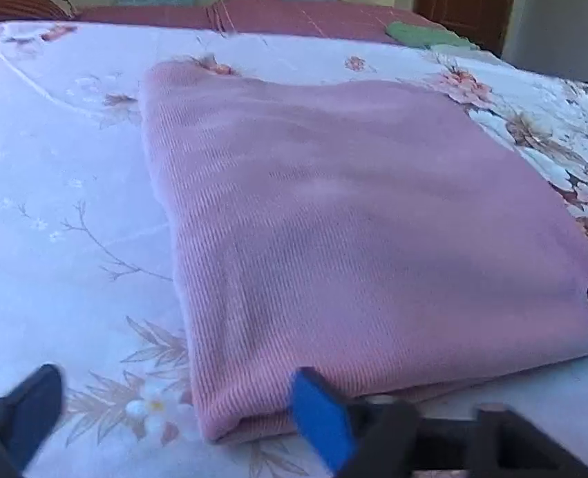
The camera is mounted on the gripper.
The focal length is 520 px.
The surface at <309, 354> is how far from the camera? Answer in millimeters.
184 mm

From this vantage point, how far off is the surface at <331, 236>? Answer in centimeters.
21.8 cm

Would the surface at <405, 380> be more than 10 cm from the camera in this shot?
Yes

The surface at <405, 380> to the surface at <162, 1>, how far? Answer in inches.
96.3 in

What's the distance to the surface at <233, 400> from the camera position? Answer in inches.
6.7 in

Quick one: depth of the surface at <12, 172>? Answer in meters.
0.288 m

